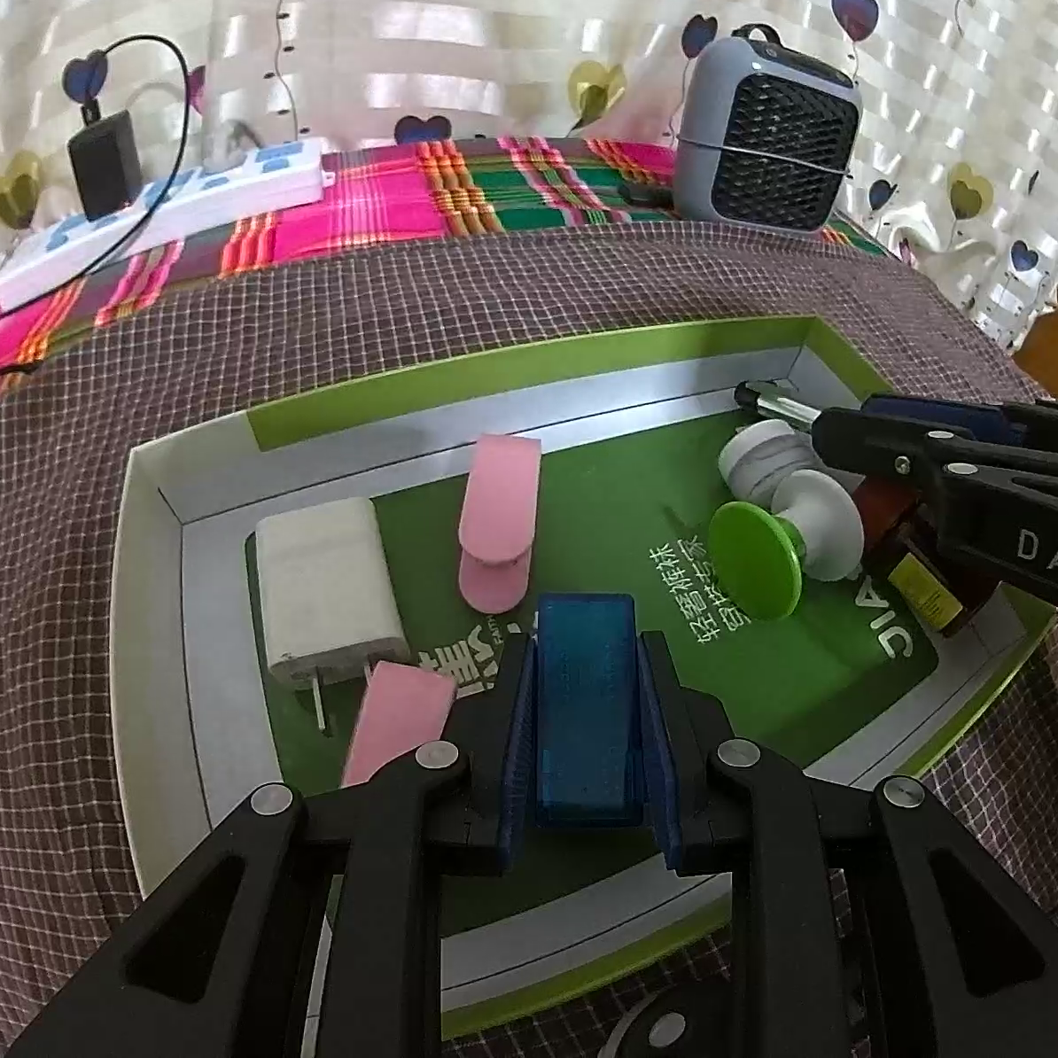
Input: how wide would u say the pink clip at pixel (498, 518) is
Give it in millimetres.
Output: 18 millimetres
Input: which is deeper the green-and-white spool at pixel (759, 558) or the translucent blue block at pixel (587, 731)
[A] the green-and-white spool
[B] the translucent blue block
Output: A
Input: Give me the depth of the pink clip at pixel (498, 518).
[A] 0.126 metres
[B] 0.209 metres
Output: A
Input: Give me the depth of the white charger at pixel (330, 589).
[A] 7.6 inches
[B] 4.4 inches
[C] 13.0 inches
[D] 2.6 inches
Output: B
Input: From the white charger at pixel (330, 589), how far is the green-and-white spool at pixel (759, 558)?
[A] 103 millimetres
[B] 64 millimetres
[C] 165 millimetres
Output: A
